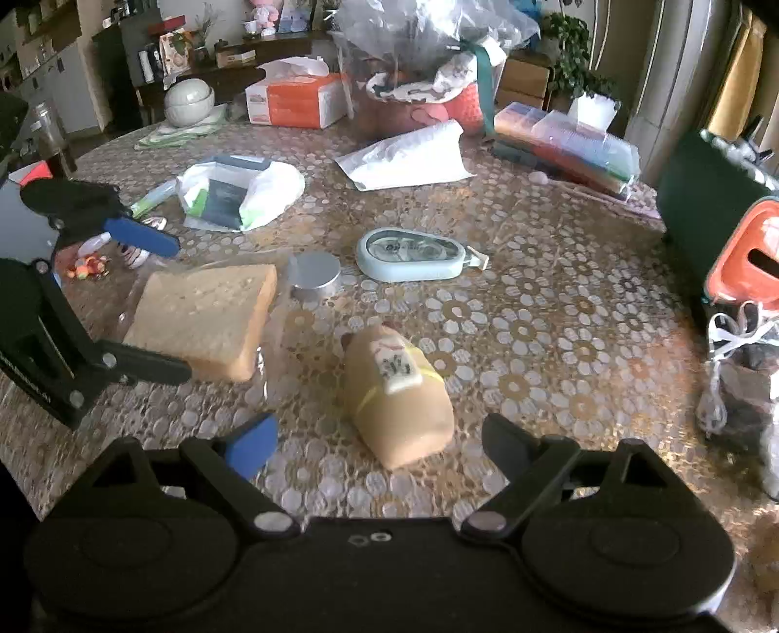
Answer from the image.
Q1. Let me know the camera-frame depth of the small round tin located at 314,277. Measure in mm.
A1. 247 mm

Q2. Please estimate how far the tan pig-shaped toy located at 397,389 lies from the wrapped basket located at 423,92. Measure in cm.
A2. 33.4 cm

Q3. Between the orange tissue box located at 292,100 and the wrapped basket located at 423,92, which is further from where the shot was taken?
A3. the orange tissue box

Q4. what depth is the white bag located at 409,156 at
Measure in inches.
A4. 13.4 in

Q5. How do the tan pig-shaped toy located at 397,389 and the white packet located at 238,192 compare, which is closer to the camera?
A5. the tan pig-shaped toy

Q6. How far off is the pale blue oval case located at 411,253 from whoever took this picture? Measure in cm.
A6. 26.2 cm

